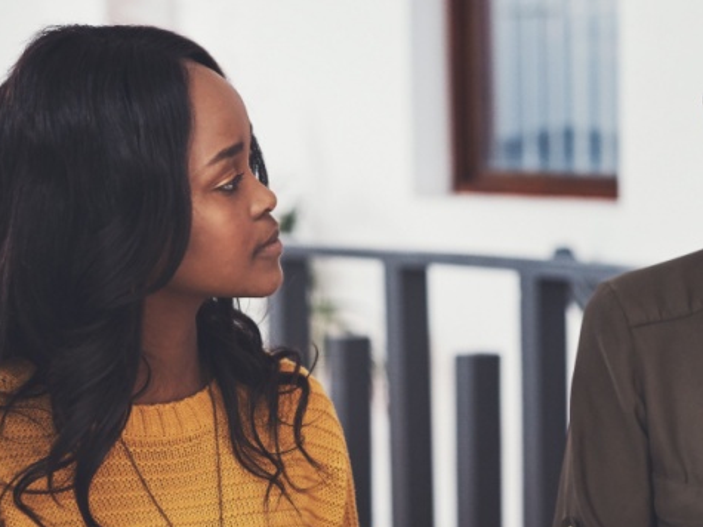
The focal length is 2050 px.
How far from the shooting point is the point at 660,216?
477cm

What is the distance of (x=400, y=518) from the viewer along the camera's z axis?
3.76 metres

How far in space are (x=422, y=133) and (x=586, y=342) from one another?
341 cm

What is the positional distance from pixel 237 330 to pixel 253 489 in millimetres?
190

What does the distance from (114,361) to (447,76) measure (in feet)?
12.5

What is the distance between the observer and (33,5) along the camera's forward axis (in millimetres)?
6865

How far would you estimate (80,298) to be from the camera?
6.45 feet

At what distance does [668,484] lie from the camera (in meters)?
2.23

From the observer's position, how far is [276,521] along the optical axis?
6.71ft

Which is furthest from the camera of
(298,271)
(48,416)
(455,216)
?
(455,216)

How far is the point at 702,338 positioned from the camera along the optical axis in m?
2.25

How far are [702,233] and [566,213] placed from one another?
23.7 inches

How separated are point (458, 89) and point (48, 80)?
3.81 meters

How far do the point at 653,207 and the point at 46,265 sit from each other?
301cm

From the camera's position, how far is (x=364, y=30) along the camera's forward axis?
5740 mm

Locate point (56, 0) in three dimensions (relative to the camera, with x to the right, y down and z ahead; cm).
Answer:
(-95, -85, 668)

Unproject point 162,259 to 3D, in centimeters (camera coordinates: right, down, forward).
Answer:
(-18, 0, 197)

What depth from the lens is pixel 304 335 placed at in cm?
400

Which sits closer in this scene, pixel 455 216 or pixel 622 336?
pixel 622 336

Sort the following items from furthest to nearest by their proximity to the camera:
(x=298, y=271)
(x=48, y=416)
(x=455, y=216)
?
(x=455, y=216)
(x=298, y=271)
(x=48, y=416)

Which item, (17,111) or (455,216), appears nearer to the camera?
(17,111)

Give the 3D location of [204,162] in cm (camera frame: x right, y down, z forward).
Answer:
(-14, -10, 199)
